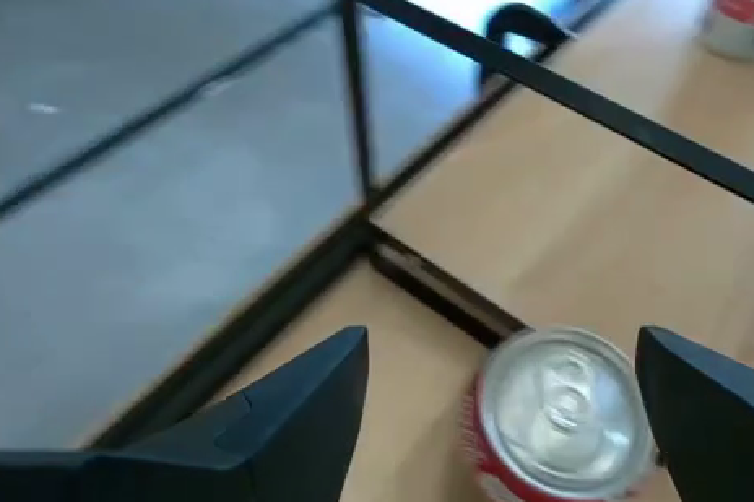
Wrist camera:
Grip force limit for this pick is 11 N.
Q1. What's the sideways correction so the jaws line up with the red can near x=561, y=413? Use a full sentence.
A1. Relative to the jaws, the side-to-side position of the red can near x=561, y=413 is 2.3cm to the right.

Q2. gripper pushed 1.8cm where it points... still short of the red can near x=561, y=413?
A2. Yep

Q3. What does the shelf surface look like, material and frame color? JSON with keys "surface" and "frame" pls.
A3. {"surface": "light wood-look board", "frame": "black"}

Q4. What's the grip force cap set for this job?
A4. 11 N

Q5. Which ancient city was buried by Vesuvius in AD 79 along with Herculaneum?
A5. Pompeii

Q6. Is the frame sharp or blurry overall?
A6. Blurry, especially the background

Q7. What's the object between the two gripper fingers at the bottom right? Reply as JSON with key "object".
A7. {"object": "drink can"}

